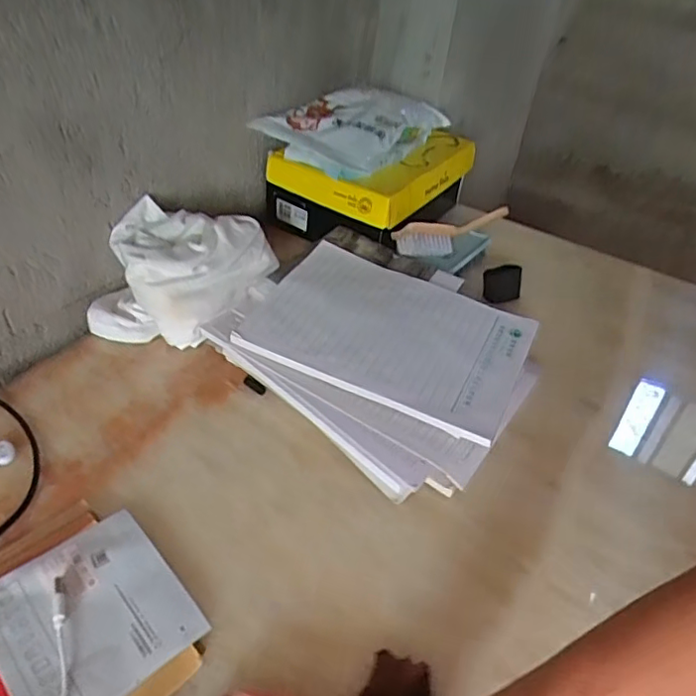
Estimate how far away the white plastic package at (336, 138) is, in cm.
77.6
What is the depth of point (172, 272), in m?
0.590
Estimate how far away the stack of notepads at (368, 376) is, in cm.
61.5
